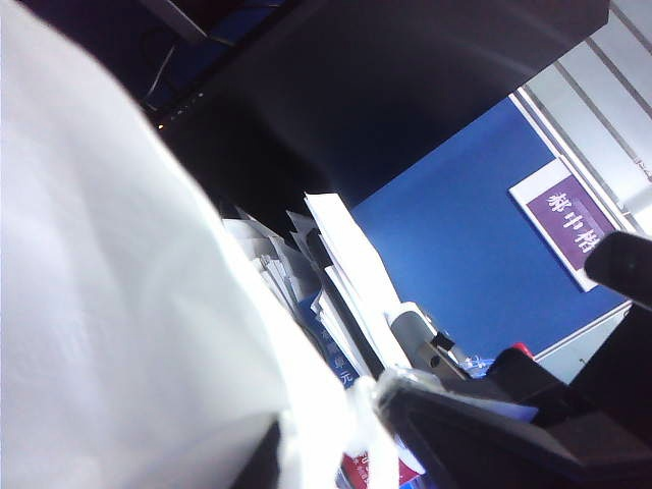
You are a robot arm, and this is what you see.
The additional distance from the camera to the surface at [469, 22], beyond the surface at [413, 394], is 33 centimetres.
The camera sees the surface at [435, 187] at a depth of 67 centimetres.
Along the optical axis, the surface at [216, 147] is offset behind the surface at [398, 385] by 32 centimetres.
